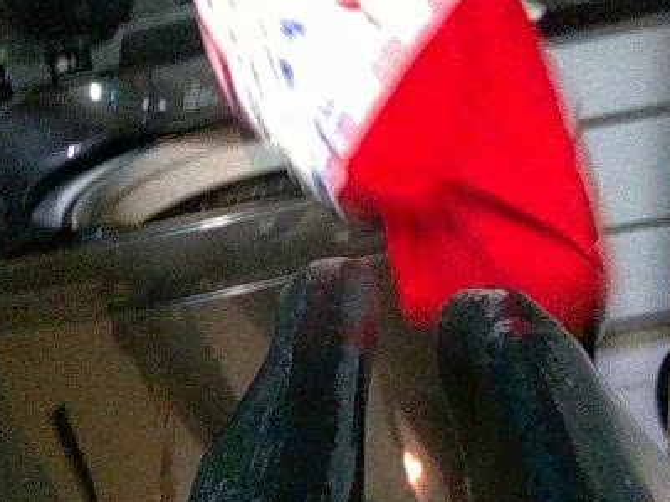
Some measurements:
From the viewpoint of this photo, pixel (501, 328) is 8 centimetres away.
From the viewpoint of this photo, pixel (5, 108) is 87 centimetres away.
Between pixel (68, 81) and pixel (224, 445), the distance is 99 centimetres.
The direct distance between pixel (165, 294) and pixel (10, 20) works out to 58 centimetres.
Measured from the camera, pixel (224, 445) is 7 centimetres away.
Checking pixel (10, 20) against pixel (165, 294), the farther from the camera turns out to be pixel (10, 20).
Pixel (68, 81) is at a depth of 95 centimetres.
